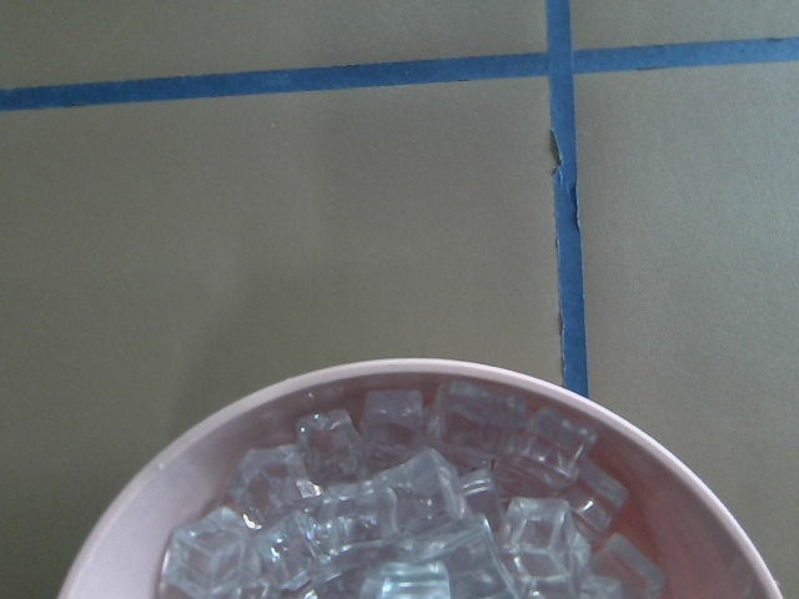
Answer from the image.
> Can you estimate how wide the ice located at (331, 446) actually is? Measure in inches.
0.9 in
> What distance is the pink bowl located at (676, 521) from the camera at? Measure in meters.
0.175 m
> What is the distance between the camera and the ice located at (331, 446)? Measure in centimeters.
20.2 cm
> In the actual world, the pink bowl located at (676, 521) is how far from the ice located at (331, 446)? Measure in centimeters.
11.3 cm
